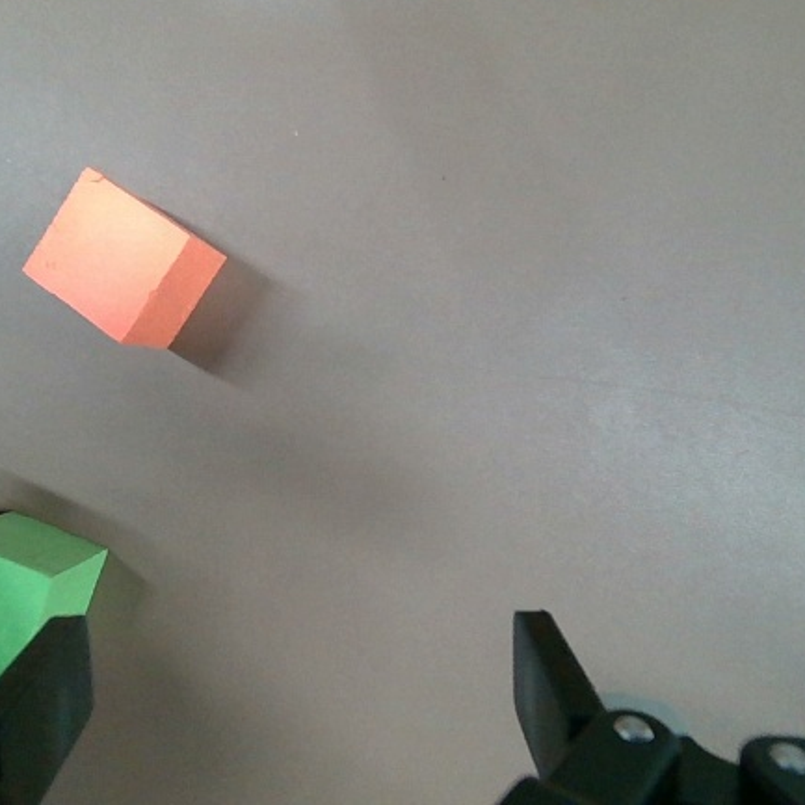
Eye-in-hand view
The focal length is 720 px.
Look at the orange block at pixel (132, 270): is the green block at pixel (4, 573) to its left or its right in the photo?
Left.
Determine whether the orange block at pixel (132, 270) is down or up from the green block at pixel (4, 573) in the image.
Up.
